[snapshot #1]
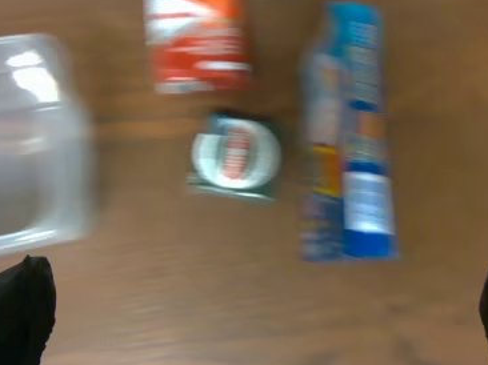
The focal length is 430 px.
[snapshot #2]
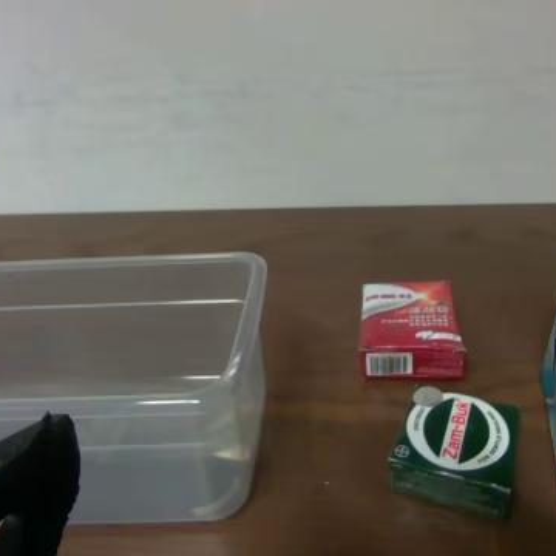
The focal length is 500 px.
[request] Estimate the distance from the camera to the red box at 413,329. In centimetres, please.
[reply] The camera is 34.2cm from the red box at 413,329.
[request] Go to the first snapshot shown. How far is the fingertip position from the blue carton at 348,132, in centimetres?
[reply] About 18.4cm straight-line.
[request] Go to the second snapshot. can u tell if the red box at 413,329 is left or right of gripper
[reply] Right, as far as I can tell.
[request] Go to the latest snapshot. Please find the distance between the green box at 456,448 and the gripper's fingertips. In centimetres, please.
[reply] 19.3cm away.
